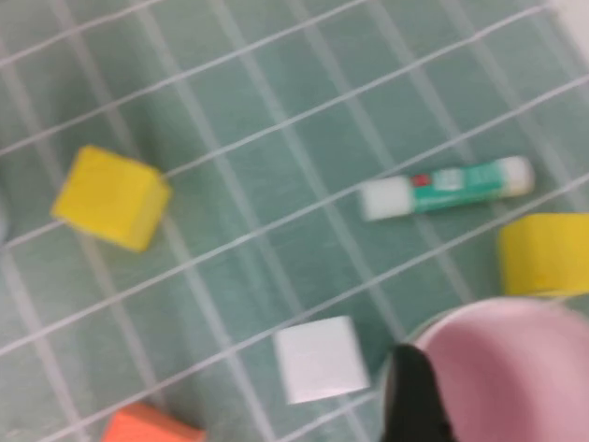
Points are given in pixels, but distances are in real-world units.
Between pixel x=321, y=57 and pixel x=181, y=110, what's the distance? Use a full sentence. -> A string stretched from pixel x=321, y=57 to pixel x=181, y=110 would measure 8.6 centimeters.
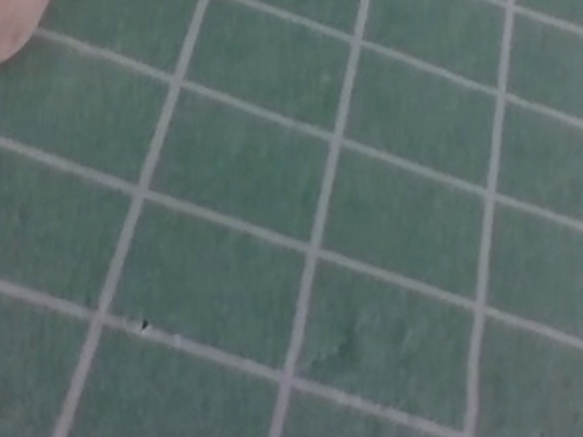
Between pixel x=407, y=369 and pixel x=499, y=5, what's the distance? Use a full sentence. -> A string stretched from pixel x=407, y=369 to pixel x=499, y=5 would measure 14.9 centimeters.
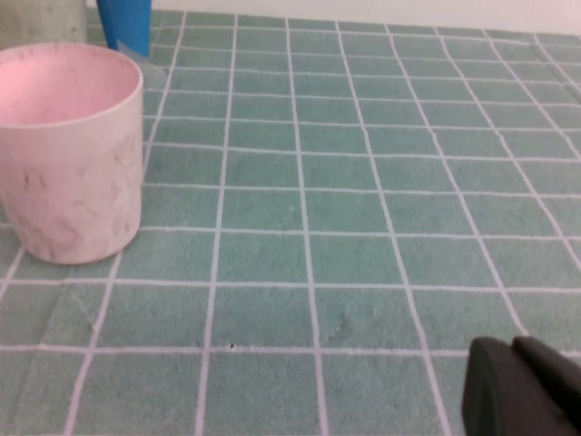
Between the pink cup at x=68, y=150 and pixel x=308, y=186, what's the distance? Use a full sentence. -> A string stretched from the pink cup at x=68, y=150 to pixel x=308, y=186 would measure 15.7 centimeters.
